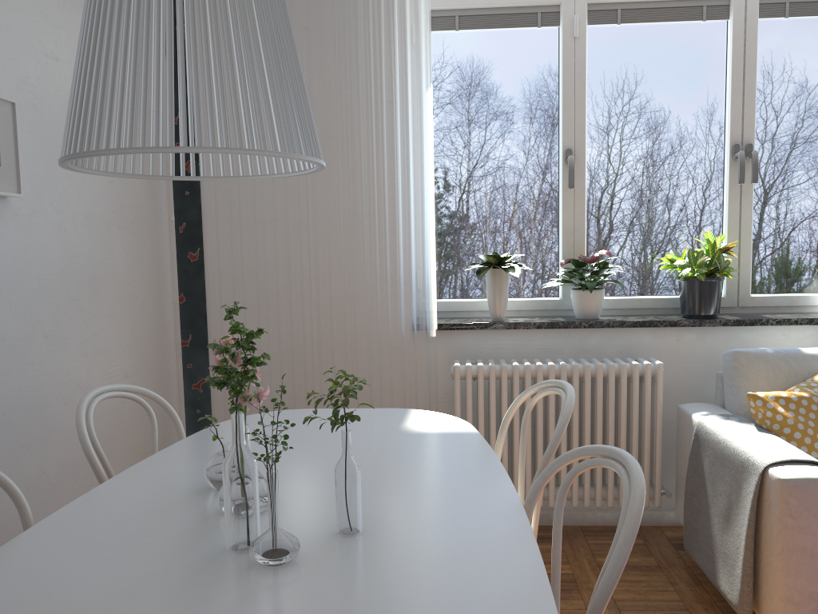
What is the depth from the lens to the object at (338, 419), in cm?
126.4
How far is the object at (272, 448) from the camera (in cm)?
113.6
